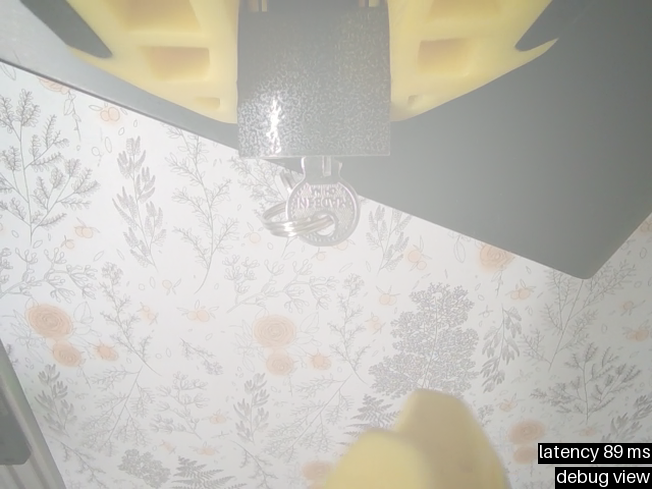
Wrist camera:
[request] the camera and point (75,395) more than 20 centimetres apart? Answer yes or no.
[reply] yes
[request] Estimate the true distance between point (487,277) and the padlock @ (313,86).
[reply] 30.1 centimetres
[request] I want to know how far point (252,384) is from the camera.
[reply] 39.3 centimetres
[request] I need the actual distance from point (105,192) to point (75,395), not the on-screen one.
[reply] 23.7 centimetres
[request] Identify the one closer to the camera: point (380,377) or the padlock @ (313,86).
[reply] the padlock @ (313,86)
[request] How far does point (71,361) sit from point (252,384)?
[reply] 17.3 centimetres
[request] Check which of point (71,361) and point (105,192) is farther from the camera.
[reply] point (71,361)
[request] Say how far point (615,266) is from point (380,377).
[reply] 22.9 centimetres
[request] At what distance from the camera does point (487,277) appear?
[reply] 33.5 centimetres
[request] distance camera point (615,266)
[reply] 33.1 centimetres
